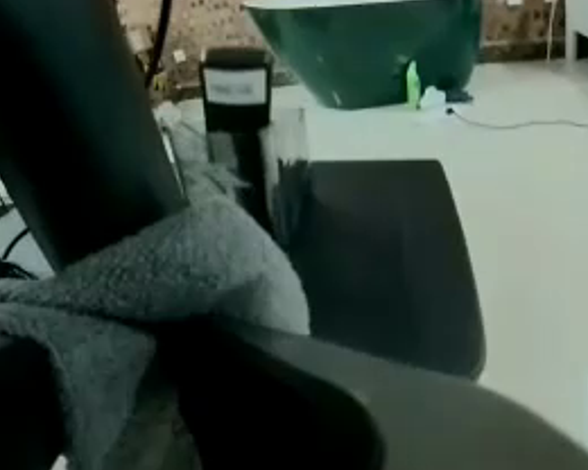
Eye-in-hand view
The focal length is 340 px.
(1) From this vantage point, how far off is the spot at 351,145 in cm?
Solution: About 165 centimetres.
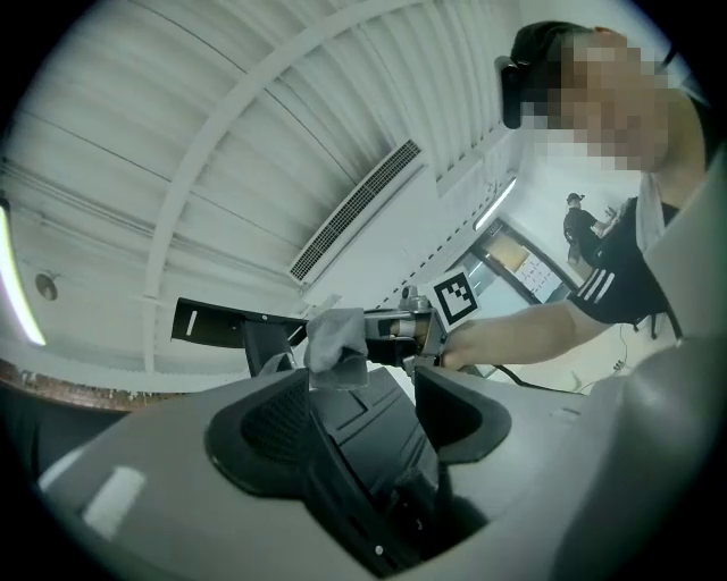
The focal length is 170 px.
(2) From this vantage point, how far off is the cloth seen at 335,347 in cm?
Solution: About 17 centimetres.
